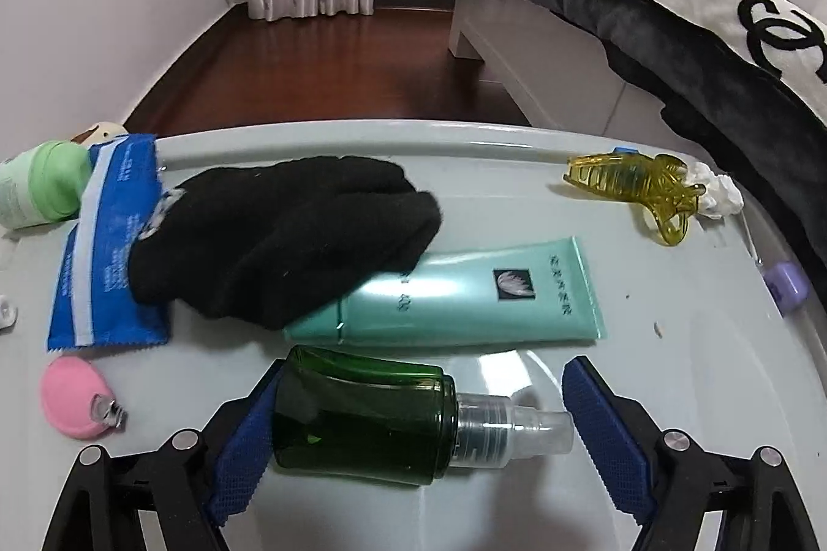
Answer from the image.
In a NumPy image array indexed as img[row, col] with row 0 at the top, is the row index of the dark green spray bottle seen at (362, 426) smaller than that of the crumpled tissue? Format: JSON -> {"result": "no"}
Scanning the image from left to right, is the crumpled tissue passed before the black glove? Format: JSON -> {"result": "no"}
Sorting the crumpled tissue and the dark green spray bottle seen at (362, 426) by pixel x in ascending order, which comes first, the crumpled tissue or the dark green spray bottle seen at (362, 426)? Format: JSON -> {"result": "the dark green spray bottle"}
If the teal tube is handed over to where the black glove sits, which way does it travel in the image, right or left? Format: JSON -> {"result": "left"}
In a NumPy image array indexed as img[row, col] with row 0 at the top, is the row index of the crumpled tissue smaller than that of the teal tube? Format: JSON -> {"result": "yes"}
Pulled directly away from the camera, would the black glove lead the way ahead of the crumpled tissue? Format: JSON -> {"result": "no"}
